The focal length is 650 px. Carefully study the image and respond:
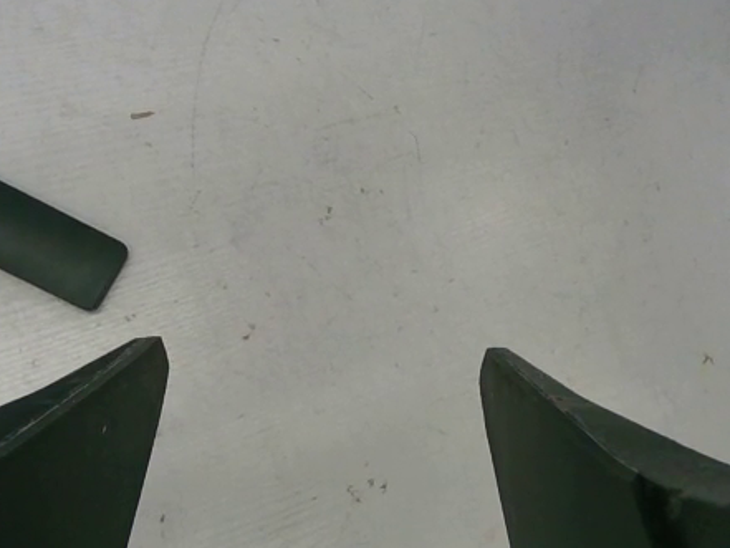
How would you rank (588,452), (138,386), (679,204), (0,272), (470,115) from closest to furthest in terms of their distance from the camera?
(588,452), (138,386), (0,272), (470,115), (679,204)

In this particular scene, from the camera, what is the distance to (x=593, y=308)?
0.403 meters

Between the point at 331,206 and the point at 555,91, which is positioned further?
the point at 555,91

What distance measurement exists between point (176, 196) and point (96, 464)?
25.0cm

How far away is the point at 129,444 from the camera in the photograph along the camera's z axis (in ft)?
0.414

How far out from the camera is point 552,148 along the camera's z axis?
41.8 cm

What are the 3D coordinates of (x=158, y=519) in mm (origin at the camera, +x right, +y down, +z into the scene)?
(-100, 119, 309)

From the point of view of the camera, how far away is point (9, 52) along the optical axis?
33.2 centimetres

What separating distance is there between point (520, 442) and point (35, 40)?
1.100 ft

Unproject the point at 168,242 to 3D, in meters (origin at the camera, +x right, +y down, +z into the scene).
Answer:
(-0.103, -0.016, 0.337)

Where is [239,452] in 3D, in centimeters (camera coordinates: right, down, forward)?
(-6.4, 9.1, 32.6)

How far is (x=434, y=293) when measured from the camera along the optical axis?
374 millimetres

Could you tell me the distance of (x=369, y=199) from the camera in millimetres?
374

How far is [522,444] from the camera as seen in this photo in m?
0.116

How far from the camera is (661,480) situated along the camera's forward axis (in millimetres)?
75

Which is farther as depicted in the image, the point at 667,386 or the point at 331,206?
the point at 667,386

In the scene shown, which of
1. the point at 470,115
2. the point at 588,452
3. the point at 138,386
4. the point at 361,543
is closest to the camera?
the point at 588,452

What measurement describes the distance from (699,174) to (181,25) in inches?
13.73

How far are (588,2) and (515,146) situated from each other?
0.128 meters

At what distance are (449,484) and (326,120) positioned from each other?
21.5cm

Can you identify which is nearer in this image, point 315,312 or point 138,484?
point 138,484

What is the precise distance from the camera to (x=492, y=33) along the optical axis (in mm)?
422

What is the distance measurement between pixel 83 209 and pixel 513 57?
279 mm
